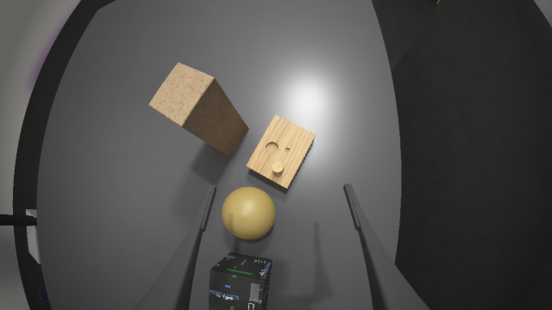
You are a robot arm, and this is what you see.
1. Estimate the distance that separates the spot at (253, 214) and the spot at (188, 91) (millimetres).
141mm
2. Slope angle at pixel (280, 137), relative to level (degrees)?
0 deg
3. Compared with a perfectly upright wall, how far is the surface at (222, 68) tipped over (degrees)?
90 deg
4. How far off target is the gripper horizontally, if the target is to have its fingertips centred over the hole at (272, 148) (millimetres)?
57mm
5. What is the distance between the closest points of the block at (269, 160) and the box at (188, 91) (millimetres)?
30mm
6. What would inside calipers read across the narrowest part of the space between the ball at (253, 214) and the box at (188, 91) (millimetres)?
50mm
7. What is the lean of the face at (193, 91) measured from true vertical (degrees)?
90 deg
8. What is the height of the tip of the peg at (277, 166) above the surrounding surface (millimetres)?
16mm
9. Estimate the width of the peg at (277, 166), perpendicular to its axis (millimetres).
14mm
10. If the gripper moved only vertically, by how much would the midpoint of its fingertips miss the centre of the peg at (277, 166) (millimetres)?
29mm
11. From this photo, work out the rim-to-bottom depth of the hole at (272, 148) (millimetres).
6mm
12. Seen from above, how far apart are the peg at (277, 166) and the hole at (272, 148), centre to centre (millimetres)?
28mm
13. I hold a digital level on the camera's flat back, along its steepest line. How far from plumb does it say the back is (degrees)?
78 deg
